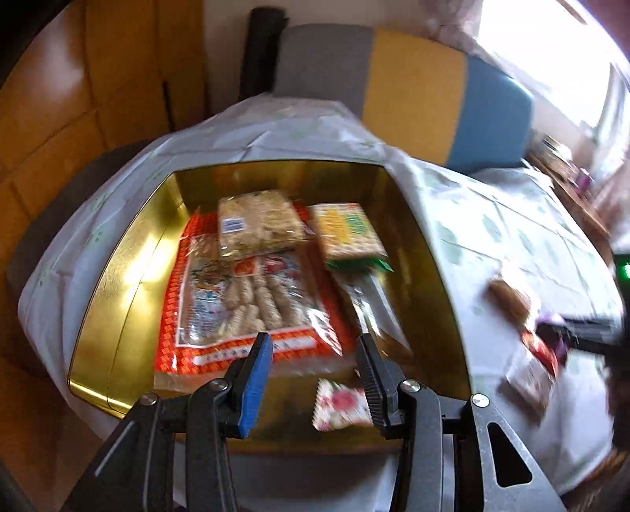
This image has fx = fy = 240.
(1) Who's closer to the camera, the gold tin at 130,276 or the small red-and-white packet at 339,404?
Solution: small red-and-white packet
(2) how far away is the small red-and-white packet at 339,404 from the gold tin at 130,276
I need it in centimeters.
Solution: 22.2
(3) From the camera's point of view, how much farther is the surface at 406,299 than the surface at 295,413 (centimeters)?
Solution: 6.2
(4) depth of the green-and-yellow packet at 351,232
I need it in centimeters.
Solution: 20.5
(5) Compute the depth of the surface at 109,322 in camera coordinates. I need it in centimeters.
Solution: 15.6
